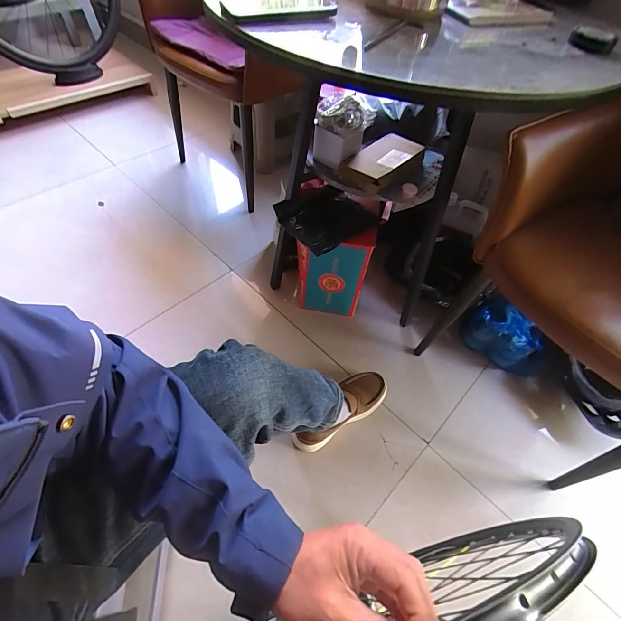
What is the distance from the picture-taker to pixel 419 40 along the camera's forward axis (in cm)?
56.2

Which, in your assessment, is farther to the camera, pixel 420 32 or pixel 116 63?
pixel 116 63

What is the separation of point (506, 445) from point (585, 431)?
0.189 metres

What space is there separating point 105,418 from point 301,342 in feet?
2.361

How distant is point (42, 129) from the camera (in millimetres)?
1447

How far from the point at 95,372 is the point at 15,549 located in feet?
0.393

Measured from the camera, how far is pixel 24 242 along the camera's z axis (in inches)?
47.72

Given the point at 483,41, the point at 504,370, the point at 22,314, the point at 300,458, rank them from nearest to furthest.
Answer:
the point at 22,314 < the point at 483,41 < the point at 300,458 < the point at 504,370

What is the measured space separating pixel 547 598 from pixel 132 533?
42.7cm

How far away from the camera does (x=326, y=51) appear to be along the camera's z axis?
2.326 ft

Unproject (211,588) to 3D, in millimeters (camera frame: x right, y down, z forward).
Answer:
(-188, 526, 654)

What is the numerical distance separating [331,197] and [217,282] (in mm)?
443

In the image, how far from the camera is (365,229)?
815 millimetres

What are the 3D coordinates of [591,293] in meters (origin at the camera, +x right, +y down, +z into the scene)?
(0.474, -0.028, 0.584)

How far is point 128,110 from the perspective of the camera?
1.609 meters

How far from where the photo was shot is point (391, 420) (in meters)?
0.873

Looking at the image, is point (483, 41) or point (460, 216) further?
point (460, 216)

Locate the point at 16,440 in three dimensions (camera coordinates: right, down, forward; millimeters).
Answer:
(-150, 67, 177)

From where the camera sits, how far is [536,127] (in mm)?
540

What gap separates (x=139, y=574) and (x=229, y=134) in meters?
1.448

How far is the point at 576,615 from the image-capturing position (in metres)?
0.660

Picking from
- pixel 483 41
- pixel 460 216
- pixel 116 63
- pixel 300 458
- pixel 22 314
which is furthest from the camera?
pixel 116 63

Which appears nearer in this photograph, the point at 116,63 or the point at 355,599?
the point at 355,599
